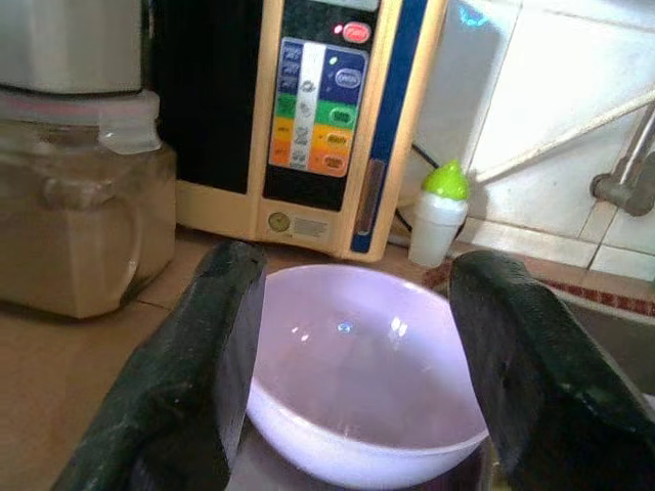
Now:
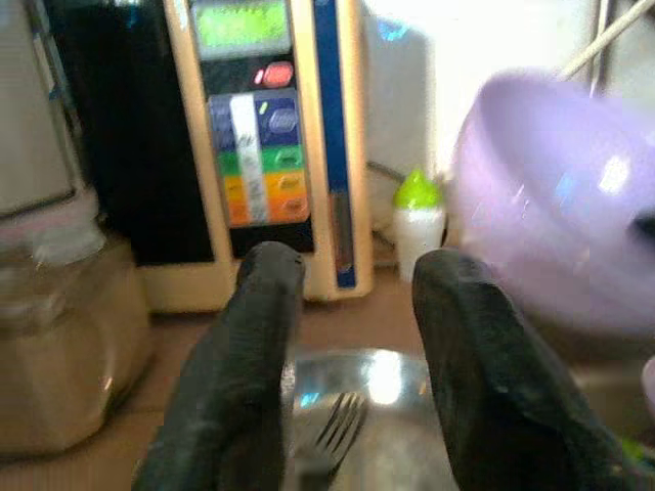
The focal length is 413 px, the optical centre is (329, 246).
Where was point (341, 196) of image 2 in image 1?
[379, 166]
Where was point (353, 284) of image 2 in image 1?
[366, 249]
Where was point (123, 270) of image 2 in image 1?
[167, 175]
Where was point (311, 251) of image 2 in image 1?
[337, 208]
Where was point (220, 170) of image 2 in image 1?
[275, 108]
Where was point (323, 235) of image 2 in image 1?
[352, 197]
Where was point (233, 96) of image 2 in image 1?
[308, 42]
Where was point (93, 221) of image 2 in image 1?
[153, 122]
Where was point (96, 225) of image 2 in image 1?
[155, 127]
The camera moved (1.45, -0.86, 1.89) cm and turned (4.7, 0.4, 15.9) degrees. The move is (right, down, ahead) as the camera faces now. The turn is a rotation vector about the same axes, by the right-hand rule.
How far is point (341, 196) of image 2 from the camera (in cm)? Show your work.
Match in image 1: (379, 166)
Lens distortion: small
With the camera's turn undone = (379, 166) rotated by (-4.7, -0.4, -15.9) degrees = (357, 190)
Shift in x = 357 - 341 = 16 px
Pixels from centre = 357 - 329 = 28 px
Depth = (focal length · move right - pixels from centre · move ahead) / shift = (413 · 1.45 - 28 · 1.89) / 16 = (598.85 - 52.92) / 16 = 545.93 / 16 = 34.1 cm
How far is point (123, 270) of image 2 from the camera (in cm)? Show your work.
Match in image 1: (167, 175)
Lens distortion: small
With the camera's turn undone = (167, 175) rotated by (-4.7, -0.4, -15.9) degrees = (156, 256)
Shift in x = 156 - 123 = 33 px
Pixels from centre = 156 - 329 = -173 px
Depth = (focal length · move right - pixels from centre · move ahead) / shift = (413 · 1.45 - (-173) · 1.89) / 33 = (598.85 - (-326.97)) / 33 = 925.82 / 33 = 28.1 cm
